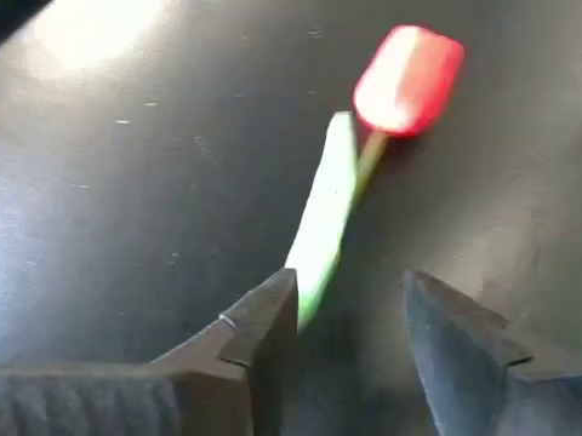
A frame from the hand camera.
Which object has the greater depth, the red tulip @ (409, 78) or the spot at (348, 95)?
spot at (348, 95)
Find the distance between the spot at (428, 189) and the camera. (in mm) Just the number.
168
Is it the spot at (528, 257) or the spot at (102, 274) that's farther from the camera?
spot at (102, 274)
What's the camera depth reading for the spot at (509, 265)? (in mm) Just the number.
154
Based on this photo, what's the distance between the spot at (214, 315) and the red tulip @ (409, 78)? (in mm) Just the number.
126
Find the distance between the spot at (462, 237) and the camera. (in mm) Just the number.
160
Does the spot at (214, 315) lie beyond 75 millimetres of the camera? Yes or no?
yes
